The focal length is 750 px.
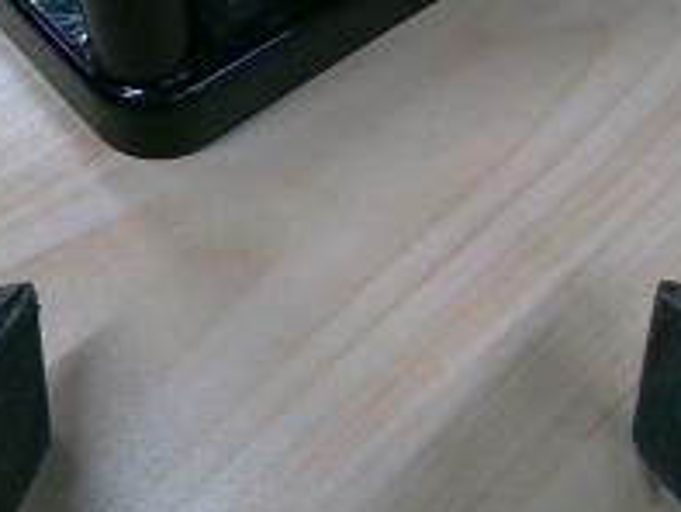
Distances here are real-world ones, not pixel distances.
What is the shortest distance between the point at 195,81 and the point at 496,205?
2.02 inches

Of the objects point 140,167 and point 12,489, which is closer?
point 12,489

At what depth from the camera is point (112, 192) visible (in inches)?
4.62

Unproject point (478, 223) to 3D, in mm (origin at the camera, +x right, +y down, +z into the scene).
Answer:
(21, -5, 121)

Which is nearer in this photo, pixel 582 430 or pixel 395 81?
pixel 582 430

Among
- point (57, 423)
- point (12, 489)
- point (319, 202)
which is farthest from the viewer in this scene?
point (319, 202)

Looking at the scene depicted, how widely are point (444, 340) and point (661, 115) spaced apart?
6.0 centimetres

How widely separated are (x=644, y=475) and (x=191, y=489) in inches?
2.38

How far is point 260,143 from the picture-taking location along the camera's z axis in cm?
12.5

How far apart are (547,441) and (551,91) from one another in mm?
63

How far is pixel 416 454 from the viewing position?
102 millimetres

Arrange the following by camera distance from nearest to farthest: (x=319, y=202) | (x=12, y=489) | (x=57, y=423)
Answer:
(x=12, y=489), (x=57, y=423), (x=319, y=202)

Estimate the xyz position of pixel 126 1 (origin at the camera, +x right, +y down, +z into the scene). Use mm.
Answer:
(-30, -35, 103)

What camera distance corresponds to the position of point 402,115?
13.0 cm

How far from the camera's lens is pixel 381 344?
10.9 cm

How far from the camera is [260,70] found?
4.77 inches

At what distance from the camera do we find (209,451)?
0.099m

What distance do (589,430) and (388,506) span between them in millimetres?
30

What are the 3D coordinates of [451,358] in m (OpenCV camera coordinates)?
(0.016, 0.015, 0.109)

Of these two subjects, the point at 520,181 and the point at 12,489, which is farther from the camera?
the point at 520,181

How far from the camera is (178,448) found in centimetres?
9.9

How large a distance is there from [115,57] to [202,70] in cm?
1.3

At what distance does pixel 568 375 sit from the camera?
0.358 ft
